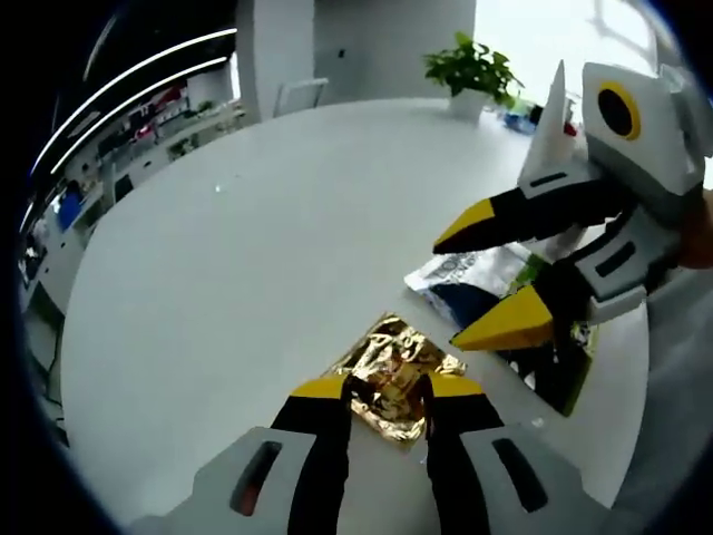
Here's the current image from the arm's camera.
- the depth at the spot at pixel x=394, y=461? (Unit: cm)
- 9.6 cm, roughly.
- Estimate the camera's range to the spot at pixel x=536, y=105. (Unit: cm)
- It's roughly 77.0 cm from the lens.
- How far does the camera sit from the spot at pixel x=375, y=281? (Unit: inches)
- I'd estimate 7.0 in.
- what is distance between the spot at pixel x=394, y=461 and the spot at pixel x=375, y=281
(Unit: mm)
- About 125 mm apart.
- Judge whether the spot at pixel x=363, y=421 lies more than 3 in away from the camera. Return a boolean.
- True
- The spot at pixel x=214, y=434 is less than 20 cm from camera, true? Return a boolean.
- True
